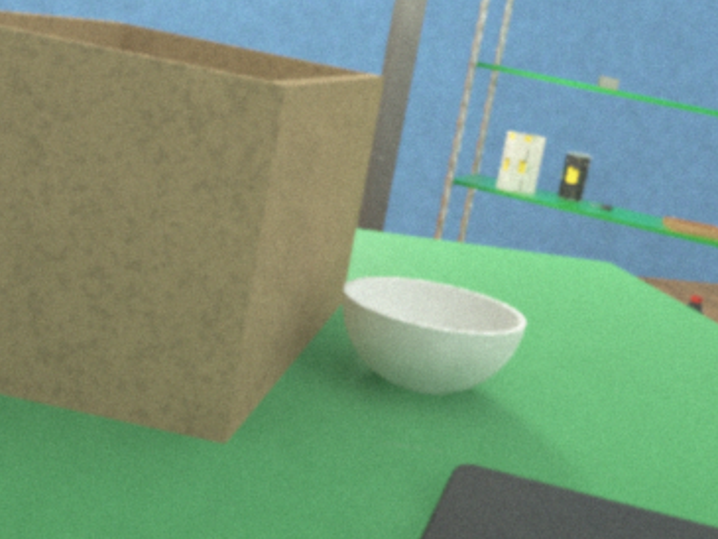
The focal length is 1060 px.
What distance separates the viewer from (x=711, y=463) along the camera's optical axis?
0.594m

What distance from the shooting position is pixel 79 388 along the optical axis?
0.516 meters

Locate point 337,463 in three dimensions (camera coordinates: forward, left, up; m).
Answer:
(0.508, 0.010, -0.092)

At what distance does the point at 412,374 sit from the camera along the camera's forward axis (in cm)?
60.6

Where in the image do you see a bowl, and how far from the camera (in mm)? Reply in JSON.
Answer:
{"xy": [425, 347], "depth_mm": 591}

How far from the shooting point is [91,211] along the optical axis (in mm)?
497

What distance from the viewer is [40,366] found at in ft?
1.695

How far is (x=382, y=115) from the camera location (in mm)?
2315

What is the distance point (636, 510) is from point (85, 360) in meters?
0.266

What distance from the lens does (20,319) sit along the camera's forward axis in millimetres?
514

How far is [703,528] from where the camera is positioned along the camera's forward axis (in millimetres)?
474

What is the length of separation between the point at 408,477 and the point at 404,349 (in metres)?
0.104

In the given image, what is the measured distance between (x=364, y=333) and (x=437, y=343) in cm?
4.5

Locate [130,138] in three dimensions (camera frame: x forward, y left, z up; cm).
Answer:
(48.8, 10.2, 5.9)

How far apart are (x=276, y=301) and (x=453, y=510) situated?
0.519ft
